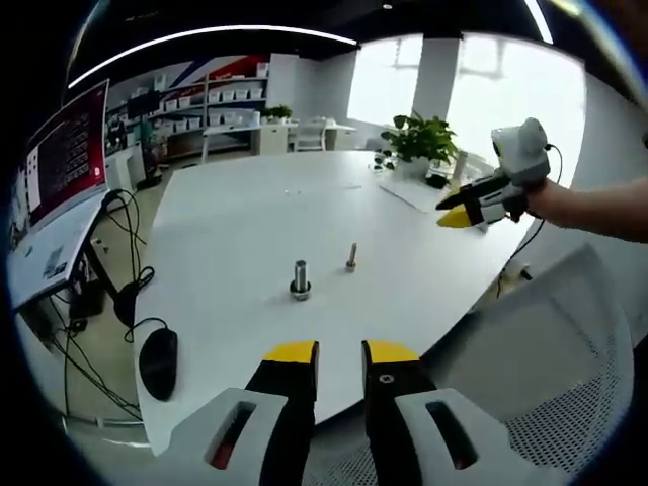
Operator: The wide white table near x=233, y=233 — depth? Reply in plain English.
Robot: 47.1cm from the camera.
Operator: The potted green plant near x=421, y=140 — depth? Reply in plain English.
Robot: 93.0cm from the camera.
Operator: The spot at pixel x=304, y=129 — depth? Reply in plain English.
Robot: 293.6cm from the camera.
